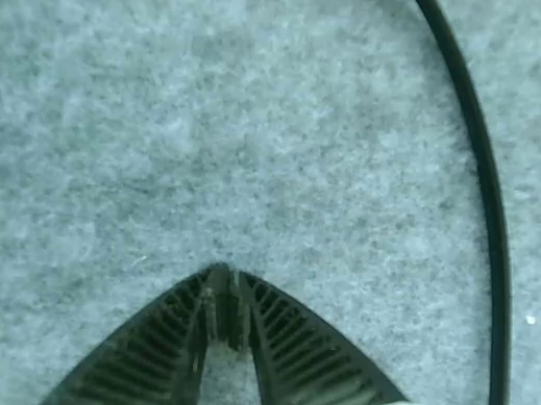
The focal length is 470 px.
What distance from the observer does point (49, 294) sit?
115 mm

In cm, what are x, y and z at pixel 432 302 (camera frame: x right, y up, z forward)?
(4.1, -2.6, 12.1)

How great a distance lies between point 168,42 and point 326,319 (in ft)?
0.254

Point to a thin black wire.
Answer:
(490, 182)

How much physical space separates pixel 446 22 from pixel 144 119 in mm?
72

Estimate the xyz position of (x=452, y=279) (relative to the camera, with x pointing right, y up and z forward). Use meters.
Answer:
(0.046, -0.020, 0.120)

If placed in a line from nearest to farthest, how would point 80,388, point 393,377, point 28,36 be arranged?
point 80,388 < point 28,36 < point 393,377

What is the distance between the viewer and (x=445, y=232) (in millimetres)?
118

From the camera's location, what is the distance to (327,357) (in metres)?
0.090

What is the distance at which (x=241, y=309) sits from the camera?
0.347 feet

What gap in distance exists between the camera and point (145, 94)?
4.24 inches

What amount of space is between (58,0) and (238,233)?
2.61 inches

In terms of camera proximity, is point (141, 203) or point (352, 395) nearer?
point (352, 395)

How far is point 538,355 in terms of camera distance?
125mm

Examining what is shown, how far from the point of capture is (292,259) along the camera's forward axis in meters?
0.117

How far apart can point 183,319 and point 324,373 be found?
31 millimetres

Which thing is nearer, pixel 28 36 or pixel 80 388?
pixel 80 388

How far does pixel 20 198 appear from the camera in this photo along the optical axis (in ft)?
0.363
